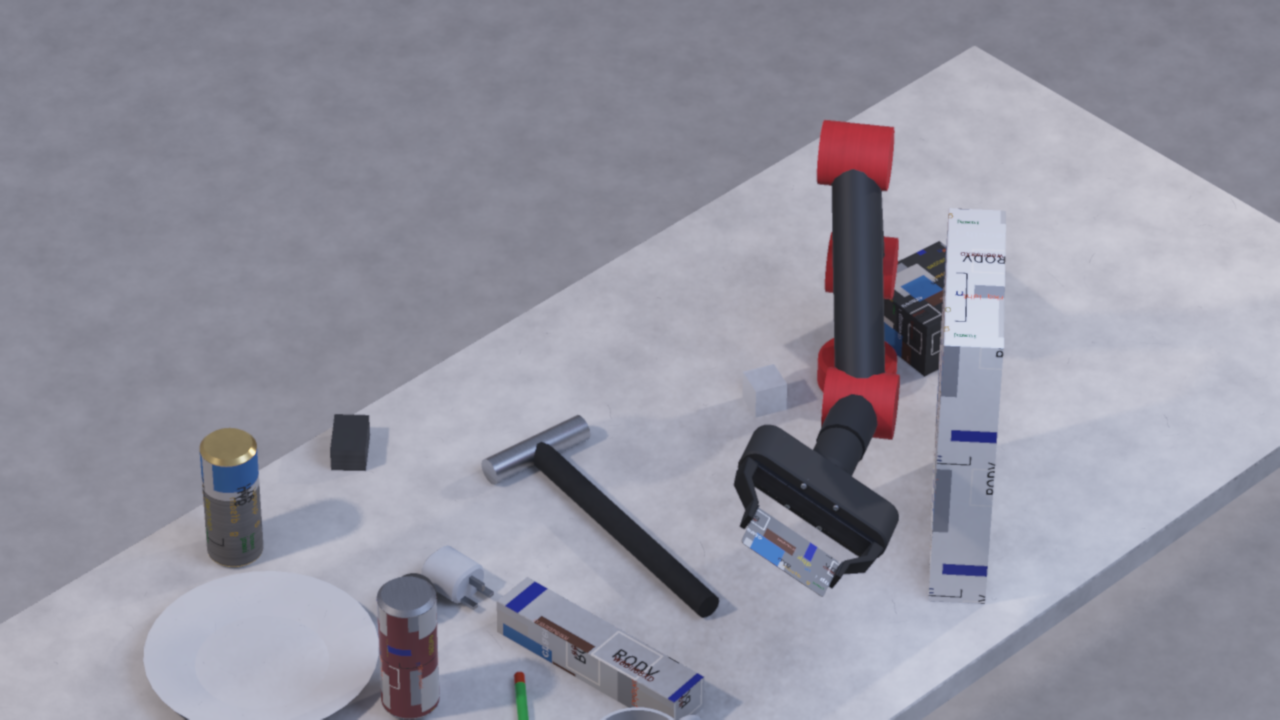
- How far apart are the card at (790, 552) and the block at (350, 442) in real space, point to point in meters?
= 0.60
- Estimate the camera's range to point (303, 480). I need it in meters.
= 4.35
- In this image, is the block at (350, 442) over 1.8 m away from the camera?
= Yes.
- Tell me: point (79, 220) or point (312, 618), which is nearer the camera?
= point (312, 618)
- Can you tell how far the can at (231, 497) is from the camera in meters?
= 4.19
- How far does the camera sit from the charger at (455, 576) in meters?
= 4.19
- Which lies at the greater depth: point (697, 66) or point (252, 466)?
= point (697, 66)
- Along the viewing direction, how far away is the card at (790, 552) in meters?
= 3.91
